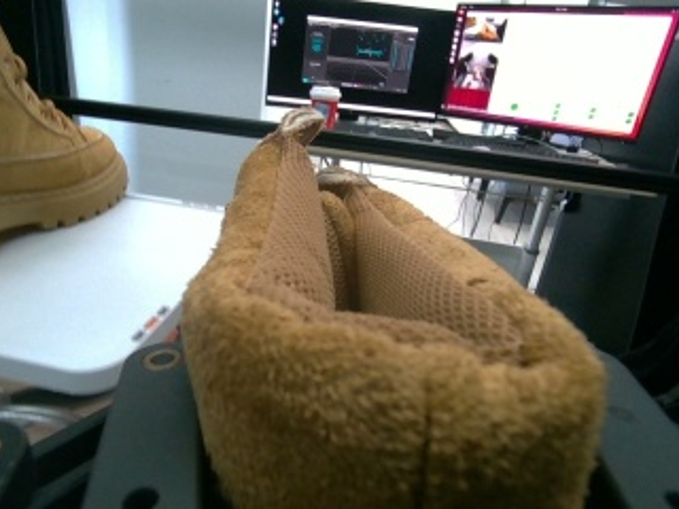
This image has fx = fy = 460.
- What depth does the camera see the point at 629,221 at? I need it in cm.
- Around 144.7 cm.
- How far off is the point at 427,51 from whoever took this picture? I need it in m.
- Close to 1.549 m.
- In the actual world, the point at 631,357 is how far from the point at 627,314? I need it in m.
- Looks like 0.124 m.
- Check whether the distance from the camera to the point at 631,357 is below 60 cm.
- no
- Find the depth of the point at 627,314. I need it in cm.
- Looks like 143.9 cm.
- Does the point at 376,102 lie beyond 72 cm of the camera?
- yes
